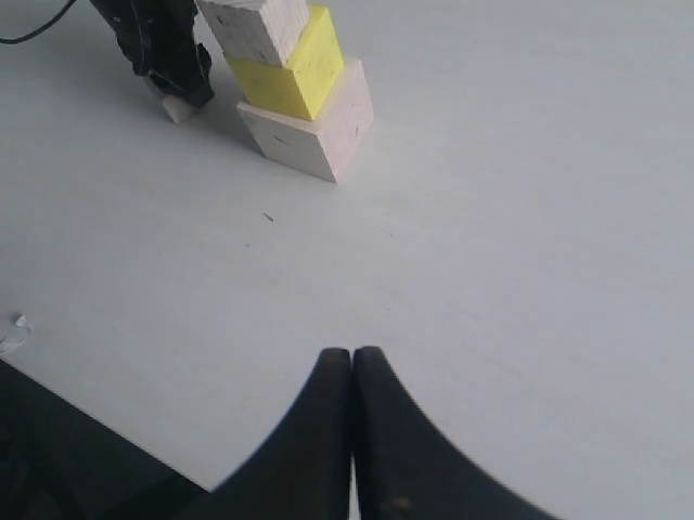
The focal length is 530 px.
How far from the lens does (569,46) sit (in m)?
0.499

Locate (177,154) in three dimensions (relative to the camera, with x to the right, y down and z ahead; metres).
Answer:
(-0.171, -0.086, 0.547)

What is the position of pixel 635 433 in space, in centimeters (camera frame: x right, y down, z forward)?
(19.3, 12.9, 35.7)

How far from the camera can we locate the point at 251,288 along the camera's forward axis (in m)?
0.466

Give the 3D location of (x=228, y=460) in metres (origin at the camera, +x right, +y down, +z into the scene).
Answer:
(-0.089, 0.169, 0.409)

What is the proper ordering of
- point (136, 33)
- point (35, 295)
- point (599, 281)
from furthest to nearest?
point (35, 295)
point (136, 33)
point (599, 281)

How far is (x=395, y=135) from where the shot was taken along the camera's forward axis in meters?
0.499

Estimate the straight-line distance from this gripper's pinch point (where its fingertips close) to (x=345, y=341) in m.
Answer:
0.311

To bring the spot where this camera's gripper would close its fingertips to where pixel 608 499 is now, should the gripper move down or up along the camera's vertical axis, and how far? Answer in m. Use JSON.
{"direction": "down", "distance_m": 0.134}

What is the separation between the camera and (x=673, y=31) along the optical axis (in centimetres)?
48.2

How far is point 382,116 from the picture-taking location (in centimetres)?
51.1

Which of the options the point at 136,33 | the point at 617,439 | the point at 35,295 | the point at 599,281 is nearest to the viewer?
the point at 617,439

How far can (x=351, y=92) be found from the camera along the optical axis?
0.446 metres

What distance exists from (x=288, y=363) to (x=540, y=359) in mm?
192

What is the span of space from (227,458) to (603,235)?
0.337 metres

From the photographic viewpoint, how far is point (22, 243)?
54.2cm

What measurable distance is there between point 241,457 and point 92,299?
0.684ft

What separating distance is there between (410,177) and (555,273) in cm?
14.7

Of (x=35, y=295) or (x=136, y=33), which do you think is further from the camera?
(x=35, y=295)

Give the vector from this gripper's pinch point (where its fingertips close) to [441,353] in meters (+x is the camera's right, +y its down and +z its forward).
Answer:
(0.072, 0.054, 0.287)

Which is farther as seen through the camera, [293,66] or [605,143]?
[605,143]

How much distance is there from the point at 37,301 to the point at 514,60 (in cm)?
50.4

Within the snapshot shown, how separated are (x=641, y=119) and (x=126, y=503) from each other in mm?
527

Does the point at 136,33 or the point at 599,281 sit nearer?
the point at 599,281

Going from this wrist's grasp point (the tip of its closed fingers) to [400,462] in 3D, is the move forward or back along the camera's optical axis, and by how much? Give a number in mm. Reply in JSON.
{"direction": "back", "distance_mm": 47}

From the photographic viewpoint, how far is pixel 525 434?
37.2cm

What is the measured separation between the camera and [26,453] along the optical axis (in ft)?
1.550
